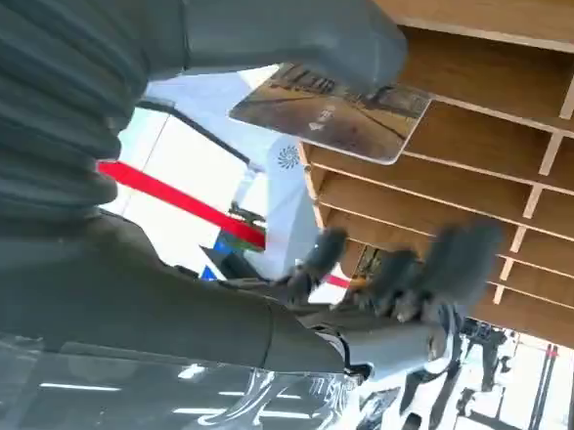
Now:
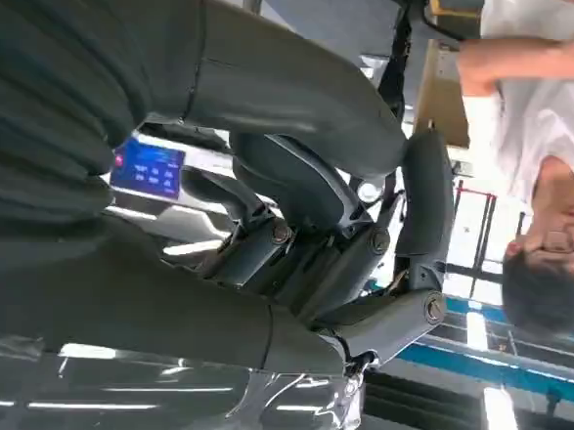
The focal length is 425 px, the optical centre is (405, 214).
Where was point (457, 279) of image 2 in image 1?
out of view
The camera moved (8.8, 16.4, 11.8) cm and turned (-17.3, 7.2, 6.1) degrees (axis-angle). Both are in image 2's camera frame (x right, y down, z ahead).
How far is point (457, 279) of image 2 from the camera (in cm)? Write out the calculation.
In image 1: out of view, so can't triangulate
Depth by eye ~ 821.4 cm
